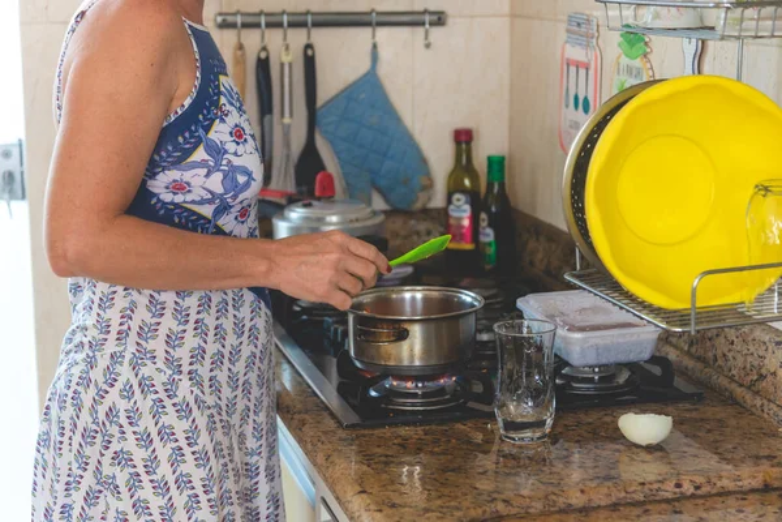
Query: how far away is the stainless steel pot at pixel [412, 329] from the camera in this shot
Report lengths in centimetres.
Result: Roughly 244.3cm
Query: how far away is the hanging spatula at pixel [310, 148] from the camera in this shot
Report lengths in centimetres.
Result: Roughly 317.6cm
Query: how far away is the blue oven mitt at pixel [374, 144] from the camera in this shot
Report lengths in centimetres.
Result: Roughly 321.9cm
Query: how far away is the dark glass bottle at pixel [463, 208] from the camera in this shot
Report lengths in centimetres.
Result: Roughly 315.5cm
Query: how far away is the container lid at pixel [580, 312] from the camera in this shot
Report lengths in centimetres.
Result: Roughly 255.2cm
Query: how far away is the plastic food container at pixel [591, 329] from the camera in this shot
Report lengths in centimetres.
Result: Roughly 247.8cm
